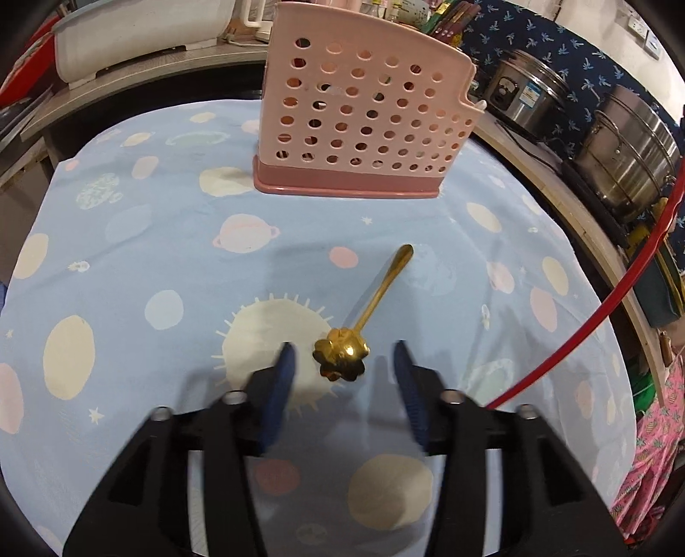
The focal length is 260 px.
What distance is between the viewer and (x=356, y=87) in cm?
13.8

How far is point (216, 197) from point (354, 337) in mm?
144

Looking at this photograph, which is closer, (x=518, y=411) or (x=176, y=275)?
(x=518, y=411)

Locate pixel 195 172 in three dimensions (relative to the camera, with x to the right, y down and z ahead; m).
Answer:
(-0.126, -0.091, 0.187)

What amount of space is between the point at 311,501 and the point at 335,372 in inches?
2.68

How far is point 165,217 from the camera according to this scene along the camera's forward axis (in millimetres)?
154

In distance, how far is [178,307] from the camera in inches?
4.91

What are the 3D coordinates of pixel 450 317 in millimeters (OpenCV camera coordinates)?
(73, 26, 168)

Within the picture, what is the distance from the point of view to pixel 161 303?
123mm

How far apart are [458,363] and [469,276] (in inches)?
3.08

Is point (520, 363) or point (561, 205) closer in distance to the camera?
point (520, 363)

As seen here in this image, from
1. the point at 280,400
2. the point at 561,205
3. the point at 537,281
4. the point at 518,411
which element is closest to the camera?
the point at 518,411

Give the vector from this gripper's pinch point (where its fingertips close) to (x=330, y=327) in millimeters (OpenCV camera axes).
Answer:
(-7, -8, 13)

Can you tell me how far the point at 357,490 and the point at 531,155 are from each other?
668 millimetres

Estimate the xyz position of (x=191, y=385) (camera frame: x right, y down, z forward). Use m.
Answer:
(-0.074, 0.052, 0.105)

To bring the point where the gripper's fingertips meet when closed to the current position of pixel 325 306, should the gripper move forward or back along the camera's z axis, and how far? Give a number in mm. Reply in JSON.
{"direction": "forward", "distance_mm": 20}

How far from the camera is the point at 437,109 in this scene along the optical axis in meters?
0.16

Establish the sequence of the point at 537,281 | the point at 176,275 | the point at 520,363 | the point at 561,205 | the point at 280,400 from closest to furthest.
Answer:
the point at 280,400, the point at 176,275, the point at 520,363, the point at 537,281, the point at 561,205

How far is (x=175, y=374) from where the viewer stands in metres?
0.10

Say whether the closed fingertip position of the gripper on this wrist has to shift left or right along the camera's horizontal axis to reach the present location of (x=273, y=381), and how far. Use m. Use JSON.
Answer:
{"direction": "left", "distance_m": 0.025}

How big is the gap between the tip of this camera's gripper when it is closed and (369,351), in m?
0.02

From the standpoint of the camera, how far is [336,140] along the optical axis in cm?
17.4

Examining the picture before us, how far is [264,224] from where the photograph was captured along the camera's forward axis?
0.17 meters

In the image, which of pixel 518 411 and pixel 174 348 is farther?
pixel 174 348

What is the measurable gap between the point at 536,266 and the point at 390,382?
9.07 inches

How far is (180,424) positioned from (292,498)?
0.07m

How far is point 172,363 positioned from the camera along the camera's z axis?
0.353 ft
